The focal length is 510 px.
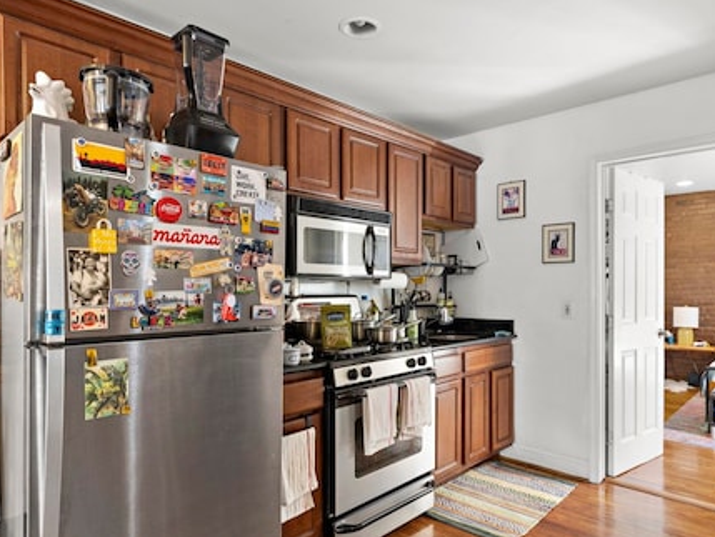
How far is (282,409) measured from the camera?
2018mm

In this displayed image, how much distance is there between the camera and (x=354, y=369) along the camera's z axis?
8.24ft

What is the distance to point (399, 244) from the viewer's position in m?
3.42

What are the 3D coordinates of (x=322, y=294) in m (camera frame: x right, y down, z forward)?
(-0.22, 0.17, 3.24)

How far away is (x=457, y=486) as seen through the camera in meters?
3.26

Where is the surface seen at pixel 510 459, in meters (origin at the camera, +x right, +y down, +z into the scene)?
(1.15, 1.43, 3.78)

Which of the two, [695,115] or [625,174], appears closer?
[695,115]

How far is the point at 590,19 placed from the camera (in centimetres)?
233

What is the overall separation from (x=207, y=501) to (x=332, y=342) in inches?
47.1

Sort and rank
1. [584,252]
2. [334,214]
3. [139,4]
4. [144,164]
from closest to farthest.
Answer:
[144,164] → [139,4] → [334,214] → [584,252]

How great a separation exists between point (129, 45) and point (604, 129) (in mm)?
2884

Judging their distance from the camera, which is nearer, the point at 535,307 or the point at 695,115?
the point at 695,115

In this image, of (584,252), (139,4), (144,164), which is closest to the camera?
(144,164)

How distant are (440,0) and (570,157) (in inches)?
71.4

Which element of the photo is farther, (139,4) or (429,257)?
(429,257)

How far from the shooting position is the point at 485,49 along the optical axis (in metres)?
2.62

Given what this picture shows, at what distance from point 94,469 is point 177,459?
25 cm

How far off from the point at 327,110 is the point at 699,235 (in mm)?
6047

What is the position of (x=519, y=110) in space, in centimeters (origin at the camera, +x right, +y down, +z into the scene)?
(113, -110, 357)

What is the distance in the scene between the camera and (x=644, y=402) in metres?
3.73

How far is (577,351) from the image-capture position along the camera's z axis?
11.4 feet

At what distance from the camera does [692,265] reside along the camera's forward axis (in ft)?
22.1

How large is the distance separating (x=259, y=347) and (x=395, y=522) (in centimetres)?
147
